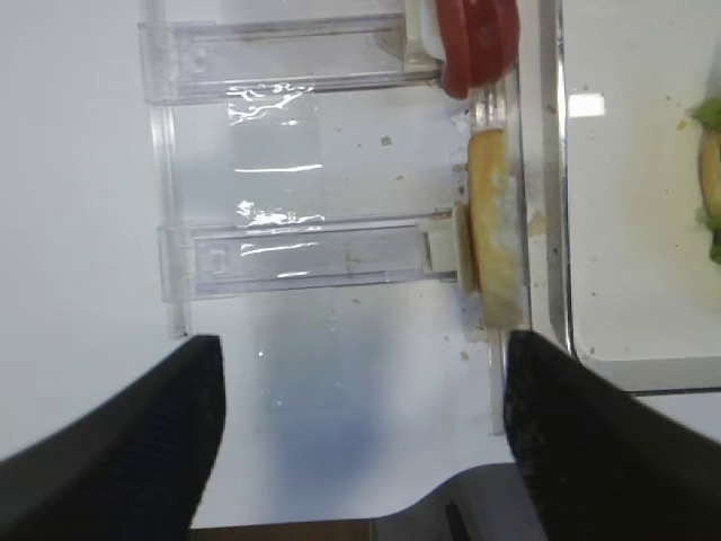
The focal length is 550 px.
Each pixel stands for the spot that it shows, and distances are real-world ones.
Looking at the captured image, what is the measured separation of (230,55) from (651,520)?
0.887 feet

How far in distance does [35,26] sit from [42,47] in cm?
1.1

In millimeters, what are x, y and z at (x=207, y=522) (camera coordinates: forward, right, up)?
(296, -82, -147)

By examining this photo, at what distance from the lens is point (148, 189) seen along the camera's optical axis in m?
0.29

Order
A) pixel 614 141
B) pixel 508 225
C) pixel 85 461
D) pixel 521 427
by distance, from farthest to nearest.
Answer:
pixel 614 141 → pixel 508 225 → pixel 521 427 → pixel 85 461

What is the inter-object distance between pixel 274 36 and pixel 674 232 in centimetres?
22.5

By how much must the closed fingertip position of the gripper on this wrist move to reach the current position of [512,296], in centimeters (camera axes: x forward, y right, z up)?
(8.0, 5.4, 0.9)

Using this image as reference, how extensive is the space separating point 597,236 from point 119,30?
26.3 cm

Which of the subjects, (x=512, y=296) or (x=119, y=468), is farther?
(x=512, y=296)

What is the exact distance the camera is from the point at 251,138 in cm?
28.4

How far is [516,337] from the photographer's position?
114mm

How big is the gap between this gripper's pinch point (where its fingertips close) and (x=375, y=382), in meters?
0.18

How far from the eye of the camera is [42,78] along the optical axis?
0.927 ft

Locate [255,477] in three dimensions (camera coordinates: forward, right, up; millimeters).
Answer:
(294, -56, -123)

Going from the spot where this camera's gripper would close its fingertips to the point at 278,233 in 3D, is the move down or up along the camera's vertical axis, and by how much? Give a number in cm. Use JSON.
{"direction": "up", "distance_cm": 3.4}

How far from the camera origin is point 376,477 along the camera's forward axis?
294 mm

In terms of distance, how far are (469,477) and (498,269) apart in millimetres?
148

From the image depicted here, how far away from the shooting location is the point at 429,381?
0.29 meters

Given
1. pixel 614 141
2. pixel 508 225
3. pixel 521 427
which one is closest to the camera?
pixel 521 427

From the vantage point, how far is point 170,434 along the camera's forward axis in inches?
3.64

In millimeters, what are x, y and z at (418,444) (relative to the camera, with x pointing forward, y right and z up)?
(292, 30, -105)

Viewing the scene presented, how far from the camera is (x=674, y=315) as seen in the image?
11.20 inches

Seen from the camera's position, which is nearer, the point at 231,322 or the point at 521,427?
the point at 521,427

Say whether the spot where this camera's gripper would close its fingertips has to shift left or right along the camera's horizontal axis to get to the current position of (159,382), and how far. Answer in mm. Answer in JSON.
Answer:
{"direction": "left", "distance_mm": 35}

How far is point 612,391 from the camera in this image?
91 millimetres
